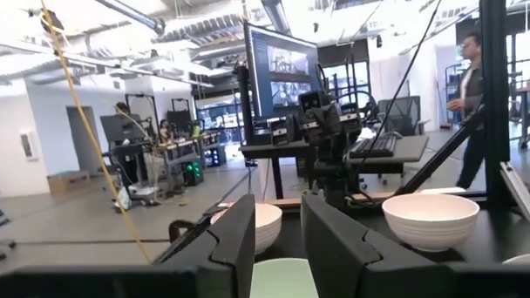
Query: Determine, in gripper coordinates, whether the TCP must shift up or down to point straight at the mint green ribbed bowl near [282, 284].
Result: down
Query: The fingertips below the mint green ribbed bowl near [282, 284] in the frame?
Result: no
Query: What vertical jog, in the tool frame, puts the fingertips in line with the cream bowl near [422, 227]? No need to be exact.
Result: 20 centimeters down
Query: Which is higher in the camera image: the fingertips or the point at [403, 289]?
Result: the fingertips
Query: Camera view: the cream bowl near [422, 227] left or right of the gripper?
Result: right
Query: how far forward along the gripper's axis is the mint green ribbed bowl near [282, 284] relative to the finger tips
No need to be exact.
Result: 21 centimeters
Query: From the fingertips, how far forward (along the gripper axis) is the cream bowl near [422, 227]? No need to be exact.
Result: 29 centimeters
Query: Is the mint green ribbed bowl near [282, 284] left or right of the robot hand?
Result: right
